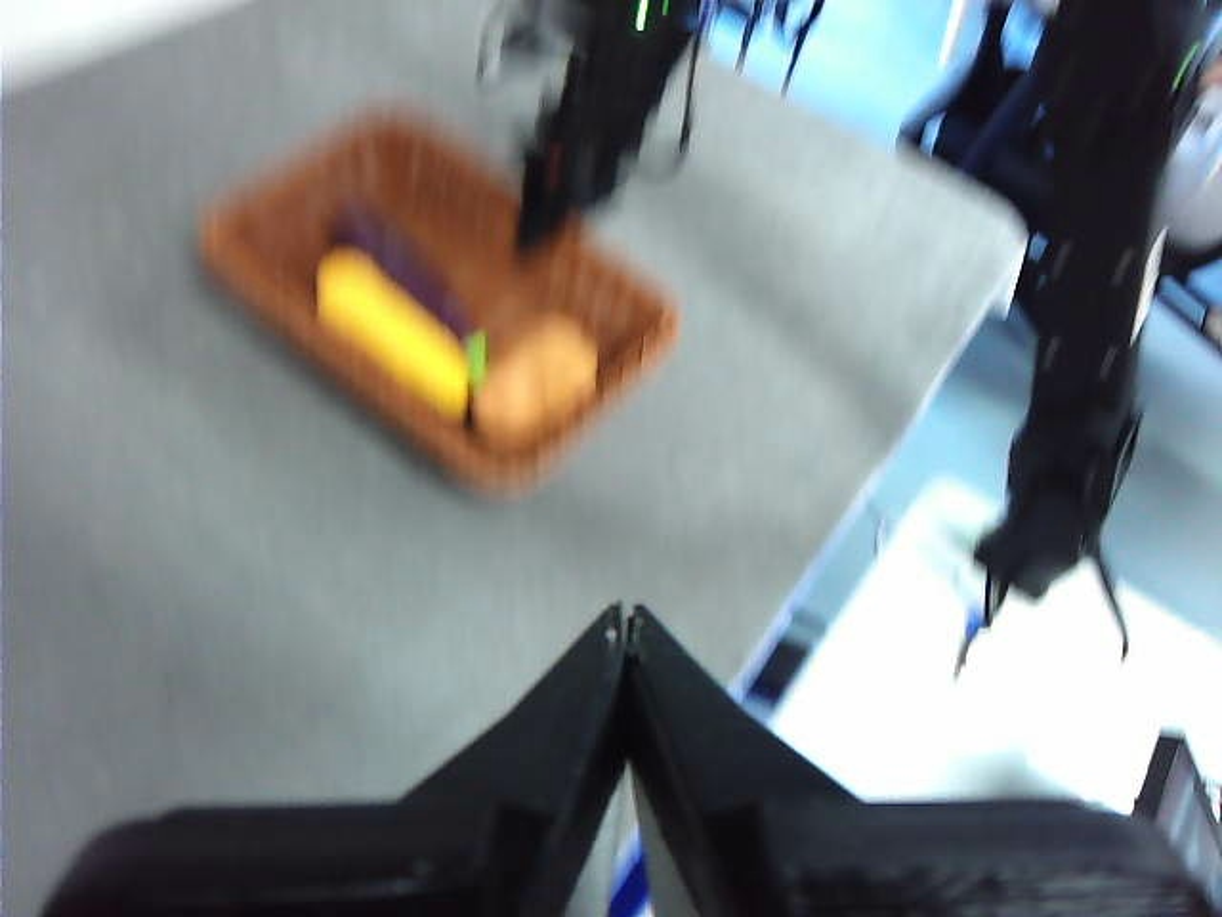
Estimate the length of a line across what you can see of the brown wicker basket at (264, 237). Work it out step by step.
True size ≈ 29.0 cm
Edge pixels: (287, 164), (595, 415)
Apparent size = √((595 - 287)² + (415 - 164)²) = 397 px
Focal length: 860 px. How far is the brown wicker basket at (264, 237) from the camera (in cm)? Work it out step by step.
Distance from the camera = focal length × true size / apparent size = 860 × 29.0 / 397 = 62.8 cm
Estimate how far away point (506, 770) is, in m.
0.083
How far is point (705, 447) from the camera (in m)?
0.639
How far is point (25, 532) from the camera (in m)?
0.508
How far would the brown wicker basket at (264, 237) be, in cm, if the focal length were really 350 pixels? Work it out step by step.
Distance from the camera = focal length × true size / apparent size = 350 × 29.0 / 397 = 25.6 cm
